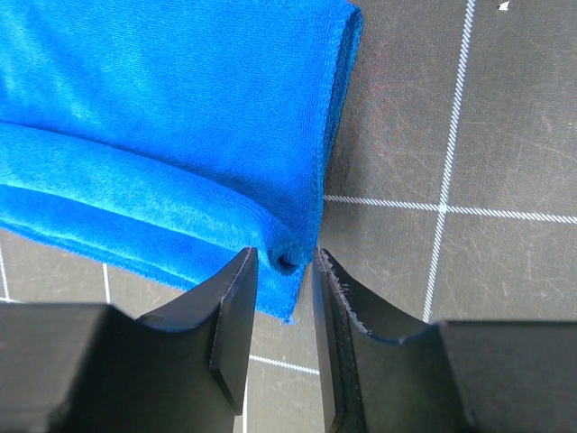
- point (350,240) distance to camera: 19.1 cm
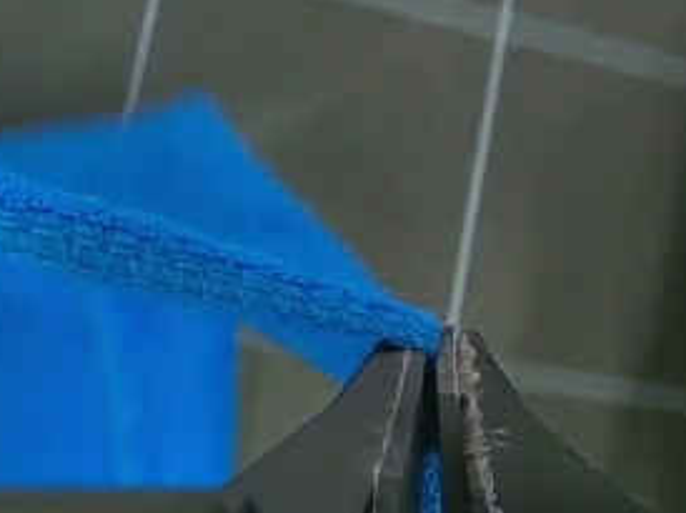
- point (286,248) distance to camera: 28.9 cm
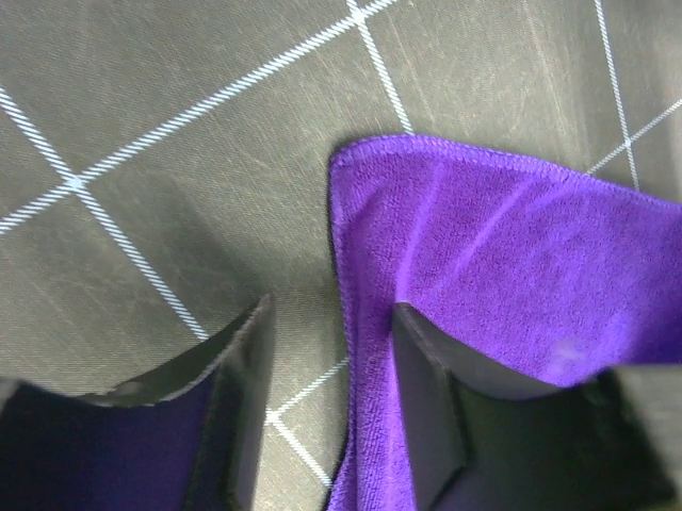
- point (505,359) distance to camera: 20.1 cm
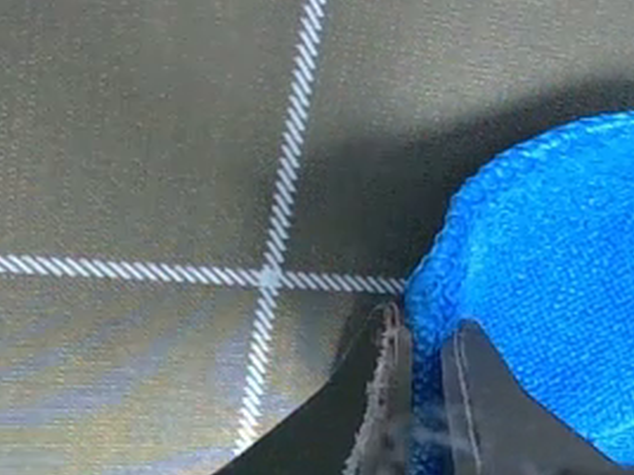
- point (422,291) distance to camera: 14.9 cm
